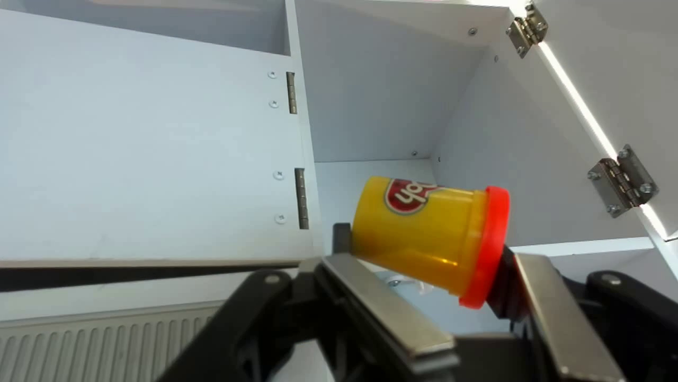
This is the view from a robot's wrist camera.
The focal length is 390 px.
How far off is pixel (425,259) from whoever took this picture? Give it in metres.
It's about 0.143 m away.

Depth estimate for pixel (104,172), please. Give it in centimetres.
21.8 cm, roughly.

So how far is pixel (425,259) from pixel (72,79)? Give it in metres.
Approximately 0.242 m.

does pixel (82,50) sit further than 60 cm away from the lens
no

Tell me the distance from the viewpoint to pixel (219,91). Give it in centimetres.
Close to 27.7 cm.

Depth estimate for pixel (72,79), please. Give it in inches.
Around 9.6 in.

